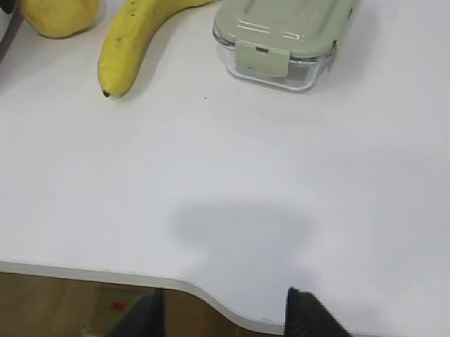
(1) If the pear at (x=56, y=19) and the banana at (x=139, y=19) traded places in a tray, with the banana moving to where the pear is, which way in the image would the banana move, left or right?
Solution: left
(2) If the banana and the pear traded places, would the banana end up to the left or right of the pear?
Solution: left
